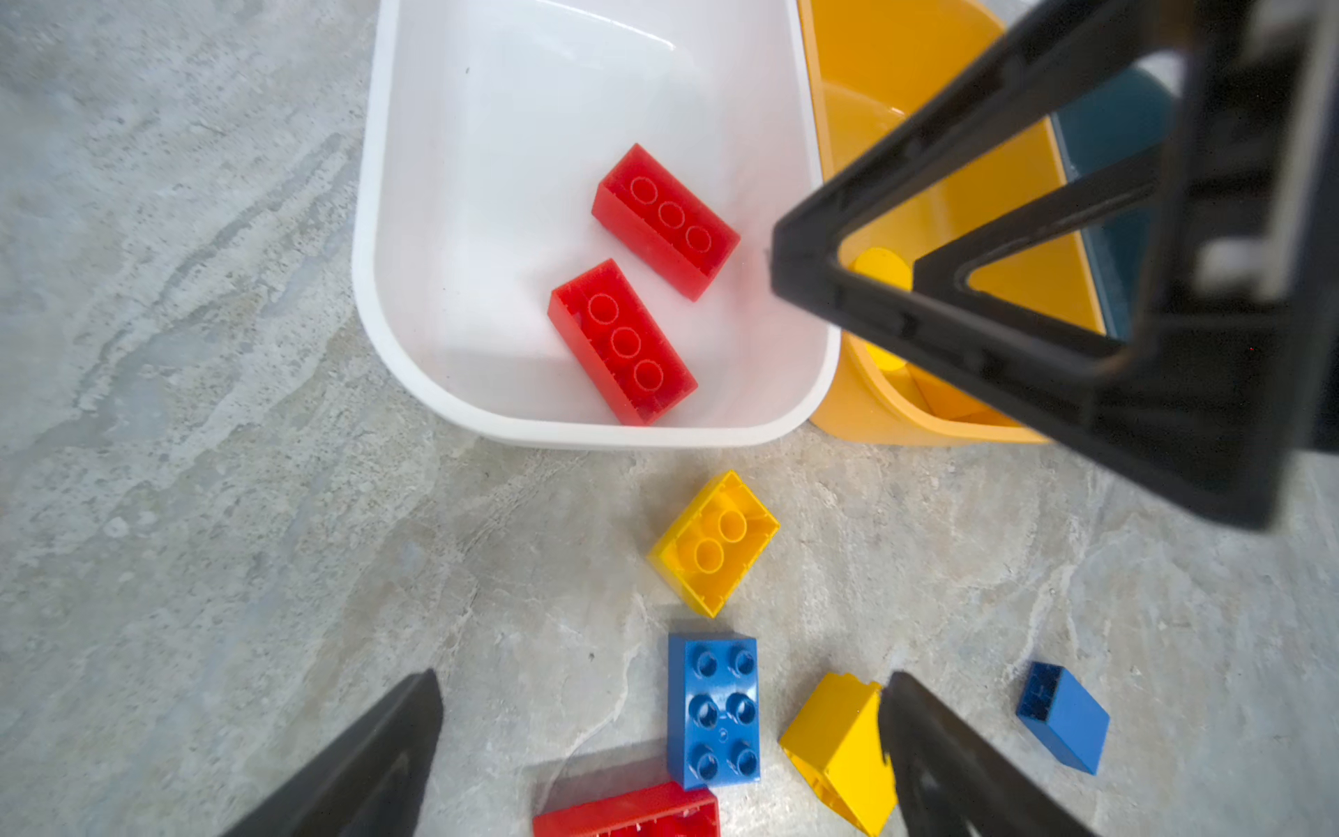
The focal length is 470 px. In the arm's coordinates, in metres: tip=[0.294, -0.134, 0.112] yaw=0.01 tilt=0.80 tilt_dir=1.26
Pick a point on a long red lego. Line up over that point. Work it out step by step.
Long red lego: at (644, 806)
Going straight down, the gripper lands at: (576, 638)
Offset right in the image ≈ 0.024 m
Offset up in the image ≈ -0.052 m
Image right, in the arm's axes = (cos(yaw), sin(yaw)) = (cos(0.01), sin(0.01)) = (1.000, 0.010)
Image up, in the arm's axes = (-sin(yaw), cos(yaw)) = (-0.010, 1.000)
Move = offset right · image right + offset up · image up = 0.024 · (1.000, 0.010) + (-0.052) · (-0.010, 1.000) = (0.025, -0.052) m
Target = tip + move = (0.294, -0.134) + (0.025, -0.052) = (0.319, -0.186) m
Length of the move = √(0.025² + (-0.052)²) = 0.058 m
Lined up already (within 0.02 m)? 0.058 ≥ 0.02, so no
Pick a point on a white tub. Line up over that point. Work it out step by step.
White tub: at (518, 91)
Going straight down, the gripper lands at: (576, 638)
Offset right in the image ≈ -0.040 m
Offset up in the image ≈ 0.236 m
Image right, in the arm's axes = (cos(yaw), sin(yaw)) = (cos(0.01), sin(0.01)) = (1.000, 0.010)
Image up, in the arm's axes = (-sin(yaw), cos(yaw)) = (-0.010, 1.000)
Move = offset right · image right + offset up · image up = -0.040 · (1.000, 0.010) + 0.236 · (-0.010, 1.000) = (-0.042, 0.236) m
Target = tip + move = (0.294, -0.134) + (-0.042, 0.236) = (0.252, 0.102) m
Length of the move = √((-0.042)² + 0.236²) = 0.240 m
Lined up already (within 0.02 m)? 0.240 ≥ 0.02, so no
